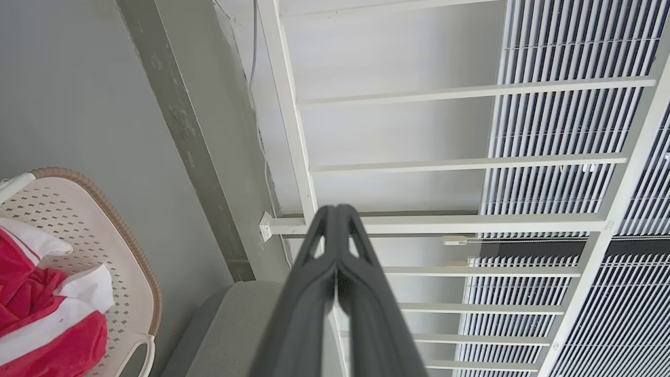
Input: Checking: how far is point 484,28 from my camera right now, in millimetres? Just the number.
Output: 877
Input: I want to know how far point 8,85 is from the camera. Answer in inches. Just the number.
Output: 15.5
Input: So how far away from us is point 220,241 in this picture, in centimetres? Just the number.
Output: 89.2
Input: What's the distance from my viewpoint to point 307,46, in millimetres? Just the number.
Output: 952
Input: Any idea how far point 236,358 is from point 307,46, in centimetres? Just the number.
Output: 81.2
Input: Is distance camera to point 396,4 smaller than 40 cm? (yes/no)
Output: no
